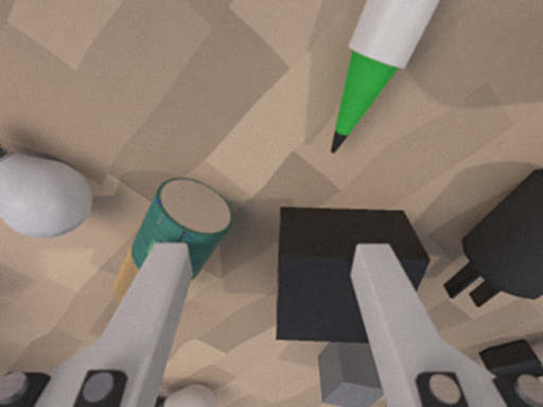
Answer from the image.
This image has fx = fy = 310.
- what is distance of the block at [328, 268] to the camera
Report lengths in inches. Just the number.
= 3.8
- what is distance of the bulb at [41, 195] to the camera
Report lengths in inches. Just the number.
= 3.5
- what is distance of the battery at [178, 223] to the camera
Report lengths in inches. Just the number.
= 3.5
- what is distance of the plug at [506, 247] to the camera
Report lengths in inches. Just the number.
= 3.8
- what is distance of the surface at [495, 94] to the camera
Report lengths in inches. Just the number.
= 3.5
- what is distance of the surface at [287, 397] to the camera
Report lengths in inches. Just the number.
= 8.1
